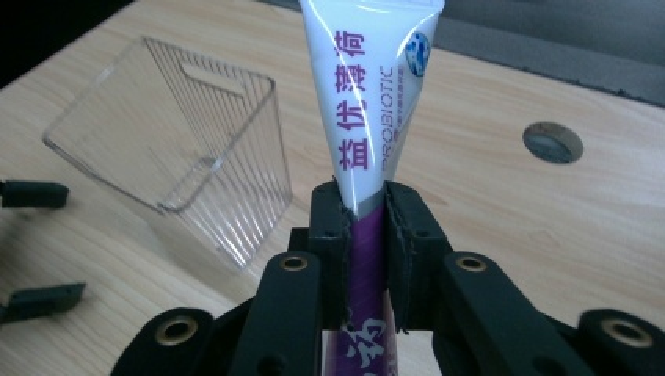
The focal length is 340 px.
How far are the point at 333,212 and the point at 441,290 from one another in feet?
0.104

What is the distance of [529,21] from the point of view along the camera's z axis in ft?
4.461

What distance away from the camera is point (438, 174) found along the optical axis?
0.945 feet

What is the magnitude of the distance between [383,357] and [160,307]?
20.4 cm

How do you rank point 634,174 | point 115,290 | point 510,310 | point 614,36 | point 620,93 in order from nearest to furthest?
point 510,310, point 115,290, point 634,174, point 620,93, point 614,36

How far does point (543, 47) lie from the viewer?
50.02 inches

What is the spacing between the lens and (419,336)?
0.726 feet

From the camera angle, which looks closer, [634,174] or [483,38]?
[634,174]

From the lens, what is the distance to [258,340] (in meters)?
0.052

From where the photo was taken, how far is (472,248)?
9.92 inches

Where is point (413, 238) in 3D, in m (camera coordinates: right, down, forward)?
(0.018, 0.011, 0.076)

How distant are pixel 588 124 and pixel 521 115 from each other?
0.058m

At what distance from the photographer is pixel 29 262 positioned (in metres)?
0.264

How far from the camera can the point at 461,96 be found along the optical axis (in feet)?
1.102

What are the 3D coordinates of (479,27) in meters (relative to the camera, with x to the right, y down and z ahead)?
(0.596, -0.651, 1.360)

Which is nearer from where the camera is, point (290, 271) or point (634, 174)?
point (290, 271)

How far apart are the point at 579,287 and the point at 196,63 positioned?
0.295 metres

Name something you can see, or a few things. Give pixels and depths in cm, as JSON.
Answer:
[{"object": "toothpaste tube", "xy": [369, 86], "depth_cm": 9.0}]
